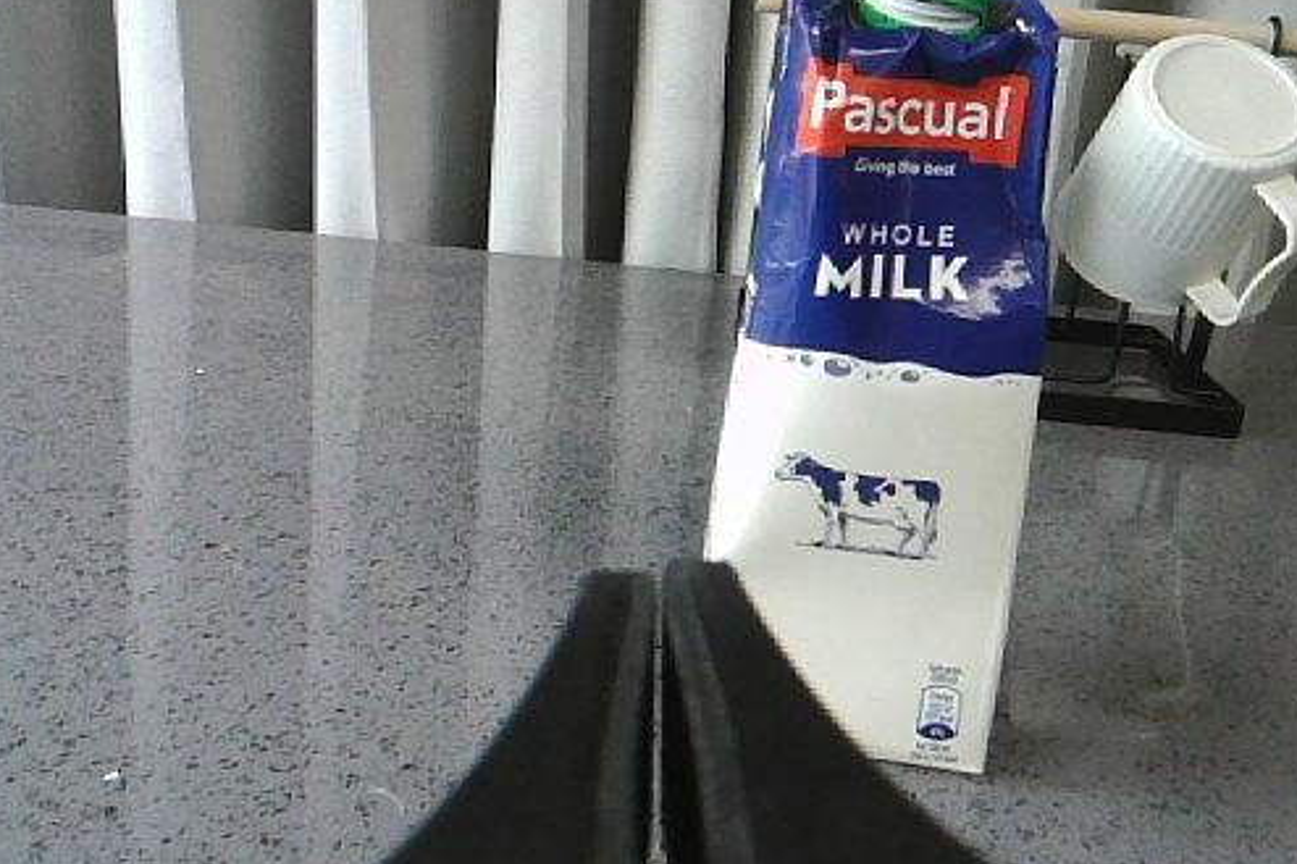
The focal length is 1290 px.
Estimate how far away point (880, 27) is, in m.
0.272
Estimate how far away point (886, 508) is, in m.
0.295
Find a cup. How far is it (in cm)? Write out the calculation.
Pixel: (1198, 143)
Edges: (1139, 303), (1280, 66)
Apparent span = √((1280 − 1139)² + (303 − 66)²) = 276 px
Physical span ≈ 11.2 cm
Depth = focal length × physical span / apparent span = 1290 × 11.2 / 276 = 52.3 cm
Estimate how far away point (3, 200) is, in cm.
79.7
